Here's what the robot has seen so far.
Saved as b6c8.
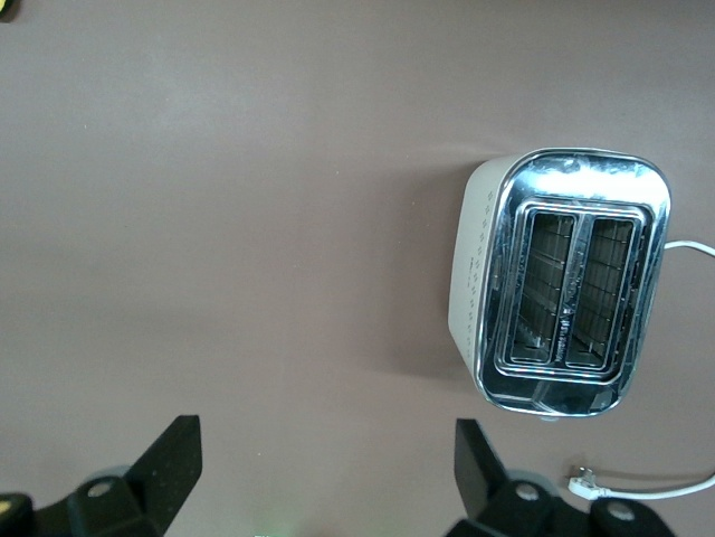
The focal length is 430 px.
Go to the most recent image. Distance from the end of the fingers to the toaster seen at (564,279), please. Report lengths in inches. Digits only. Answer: 11.9
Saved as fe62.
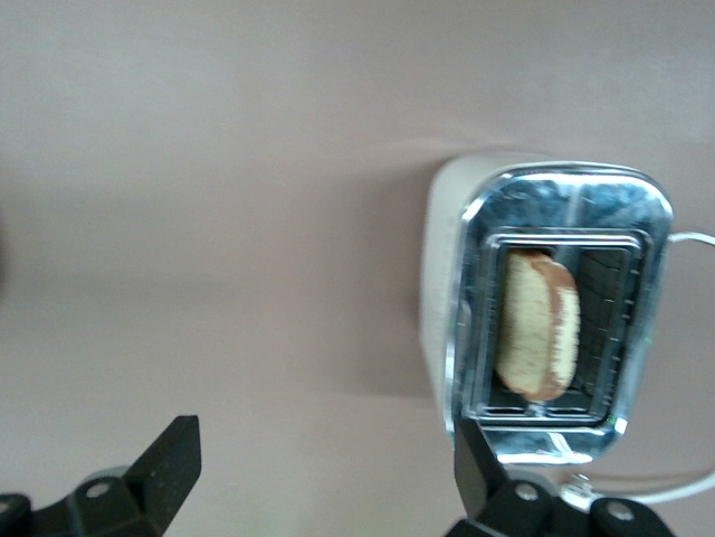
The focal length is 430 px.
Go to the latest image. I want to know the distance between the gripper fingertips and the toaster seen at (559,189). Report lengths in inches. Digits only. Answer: 8.9
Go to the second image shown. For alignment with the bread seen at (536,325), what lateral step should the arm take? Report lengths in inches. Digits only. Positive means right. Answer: +5.3
